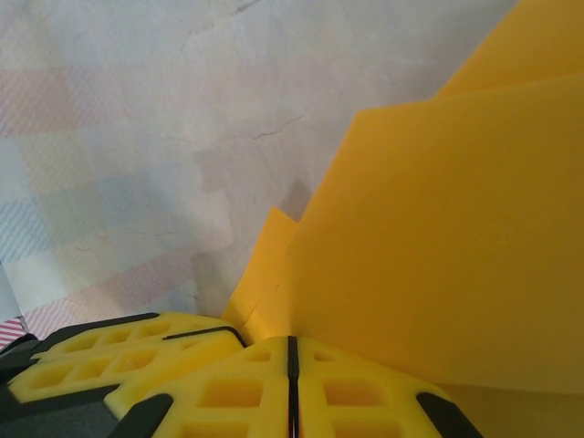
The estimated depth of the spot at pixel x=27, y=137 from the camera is 21 cm.
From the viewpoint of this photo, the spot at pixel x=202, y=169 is 11 cm away.
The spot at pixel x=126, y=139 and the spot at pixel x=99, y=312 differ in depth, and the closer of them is the spot at pixel x=126, y=139.
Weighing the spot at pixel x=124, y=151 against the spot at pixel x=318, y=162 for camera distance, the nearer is the spot at pixel x=318, y=162.
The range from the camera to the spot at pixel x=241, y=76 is 8 cm.
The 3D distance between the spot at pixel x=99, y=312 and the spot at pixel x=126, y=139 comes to 15 cm.
